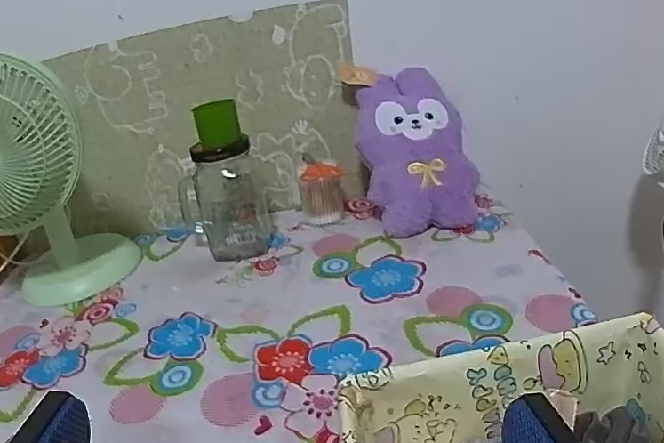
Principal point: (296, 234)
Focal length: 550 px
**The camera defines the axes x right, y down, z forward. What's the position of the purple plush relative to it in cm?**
14.0, -14.8, 64.3

